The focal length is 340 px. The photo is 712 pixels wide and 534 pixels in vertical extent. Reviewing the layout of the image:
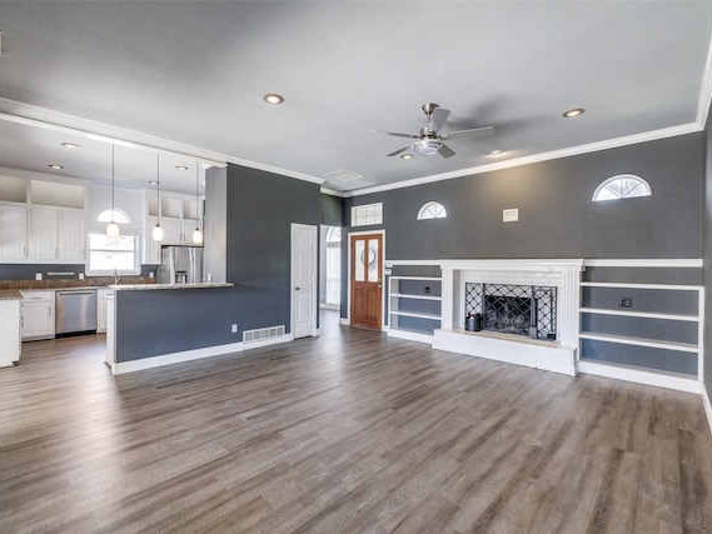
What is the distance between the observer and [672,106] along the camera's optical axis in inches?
146

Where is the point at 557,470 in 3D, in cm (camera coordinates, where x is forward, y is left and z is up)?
(243, -141, -143)

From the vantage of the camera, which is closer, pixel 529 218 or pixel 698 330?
pixel 698 330

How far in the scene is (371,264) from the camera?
7644 millimetres

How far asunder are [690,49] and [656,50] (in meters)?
0.24

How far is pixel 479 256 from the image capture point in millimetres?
5964

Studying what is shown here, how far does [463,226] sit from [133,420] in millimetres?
5481

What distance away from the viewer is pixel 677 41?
2.64m

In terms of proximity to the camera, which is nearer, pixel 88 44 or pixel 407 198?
pixel 88 44

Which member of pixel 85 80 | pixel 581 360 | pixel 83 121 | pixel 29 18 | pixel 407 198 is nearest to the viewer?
pixel 29 18

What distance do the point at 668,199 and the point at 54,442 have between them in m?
6.85

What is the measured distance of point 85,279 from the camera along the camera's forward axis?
6.67 meters

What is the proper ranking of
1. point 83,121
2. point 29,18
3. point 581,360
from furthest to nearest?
1. point 581,360
2. point 83,121
3. point 29,18

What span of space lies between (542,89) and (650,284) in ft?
9.54

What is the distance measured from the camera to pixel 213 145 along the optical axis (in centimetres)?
480

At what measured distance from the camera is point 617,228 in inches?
184

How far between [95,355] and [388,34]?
18.9 feet

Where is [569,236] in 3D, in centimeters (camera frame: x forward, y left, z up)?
(507, -313, 44)

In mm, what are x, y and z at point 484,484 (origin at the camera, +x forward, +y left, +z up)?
(2254, -843, -1430)

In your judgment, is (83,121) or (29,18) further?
(83,121)

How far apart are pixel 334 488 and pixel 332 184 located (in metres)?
6.00

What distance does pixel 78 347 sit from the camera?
5.51 m

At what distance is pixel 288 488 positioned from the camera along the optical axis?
215 cm
